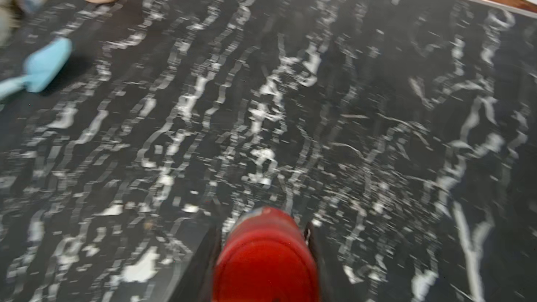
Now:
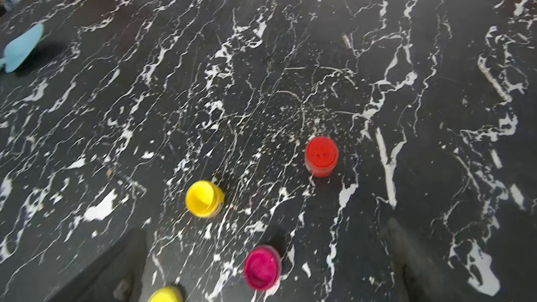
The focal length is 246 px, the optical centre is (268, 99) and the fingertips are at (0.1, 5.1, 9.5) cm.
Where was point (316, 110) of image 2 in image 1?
[382, 173]
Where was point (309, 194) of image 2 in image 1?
[380, 279]
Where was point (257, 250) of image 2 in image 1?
out of view
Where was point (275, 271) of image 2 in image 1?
out of view
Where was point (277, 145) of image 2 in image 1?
[338, 212]
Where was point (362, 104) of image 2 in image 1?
[436, 170]
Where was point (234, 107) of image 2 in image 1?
[286, 159]
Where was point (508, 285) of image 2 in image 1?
out of view
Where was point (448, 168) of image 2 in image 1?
out of view
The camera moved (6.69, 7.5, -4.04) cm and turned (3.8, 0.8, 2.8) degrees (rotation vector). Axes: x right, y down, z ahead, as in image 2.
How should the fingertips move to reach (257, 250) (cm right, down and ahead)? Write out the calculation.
Same point in image 1: out of view, so can't triangulate
Depth: about 22.6 cm
Right of the camera: about -1.0 cm
Down from the camera: about 12.9 cm
From the fingertips = (right, down, depth) - fingertips = (-1.0, 12.9, 22.6) - (0.1, 5.1, 9.5) = (-1.1, 7.8, 13.1) cm
Between the fingers? no
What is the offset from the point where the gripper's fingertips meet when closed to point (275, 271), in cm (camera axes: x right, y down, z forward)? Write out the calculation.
Same point in image 1: out of view, so can't triangulate
Depth: about 21.6 cm
Right of the camera: about 0.6 cm
Down from the camera: about 14.1 cm
From the fingertips = (right, down, depth) - fingertips = (0.6, 14.1, 21.6) - (0.1, 5.1, 9.5) = (0.5, 9.0, 12.1) cm
Between the fingers? no
